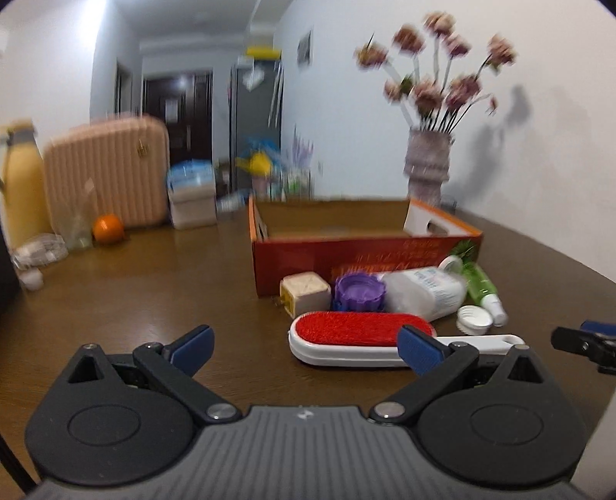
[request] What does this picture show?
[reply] It shows a gripper's view of a brown table with an open red box, several small colourful items and a vase of flowers.
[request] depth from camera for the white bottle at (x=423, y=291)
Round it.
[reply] 27 cm
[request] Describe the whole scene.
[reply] A brown table holds a group of small items in front of an open red box, including a red and white object, a yellowish block, a purple round lid and a green bottle-like item. A vase of pinkish flowers stands behind the box, and dark gripper parts with rounded tips fill the bottom of the view. The background is a blurry room with white walls and more objects on the left.
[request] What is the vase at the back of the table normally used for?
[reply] Holding flowers
